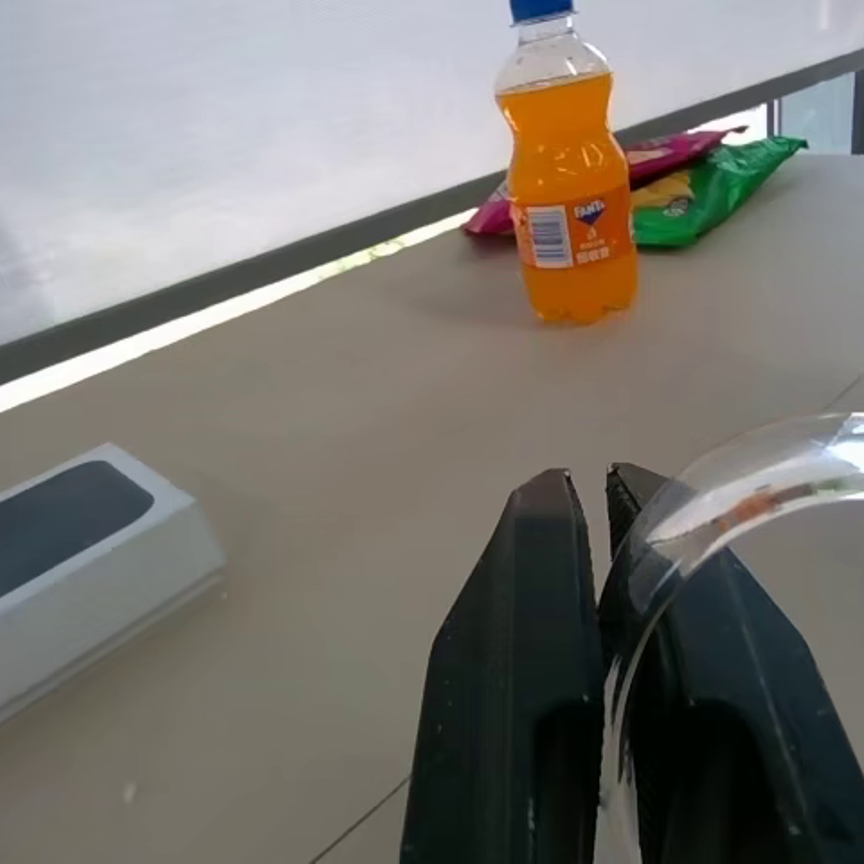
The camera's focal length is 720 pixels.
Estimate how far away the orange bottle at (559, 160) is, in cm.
37.0
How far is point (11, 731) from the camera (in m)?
0.208
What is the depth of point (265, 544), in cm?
26.8
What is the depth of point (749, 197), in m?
0.548
